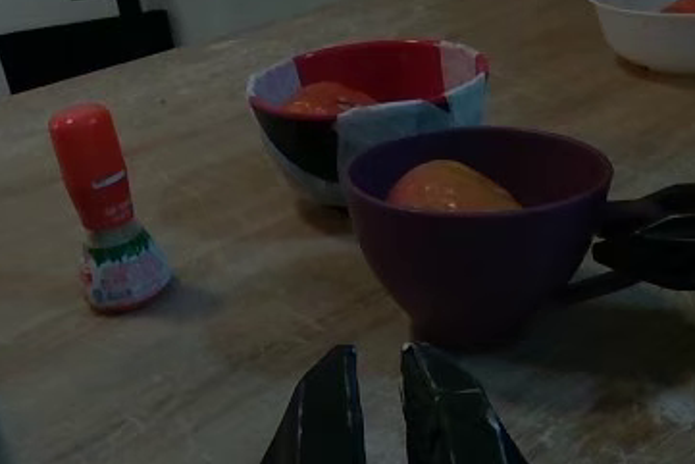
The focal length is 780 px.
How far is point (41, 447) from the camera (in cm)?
29.0
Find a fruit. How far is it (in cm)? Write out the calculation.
Pixel: (324, 97)
Opposite edges: (291, 98), (374, 98)
Size in the image = 374 − 291 = 83 px
Actual size ≈ 4.6 cm
Depth = focal length × actual size ÷ size in the image = 780 × 4.6 ÷ 83 = 43.2 cm
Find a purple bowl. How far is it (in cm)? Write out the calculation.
Pixel: (468, 274)
Opposite edges: (359, 236), (592, 236)
Size in the image = 592 − 359 = 233 px
Actual size ≈ 8.4 cm
Depth = focal length × actual size ÷ size in the image = 780 × 8.4 ÷ 233 = 28.1 cm
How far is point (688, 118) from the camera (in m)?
0.482
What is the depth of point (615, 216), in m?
0.284
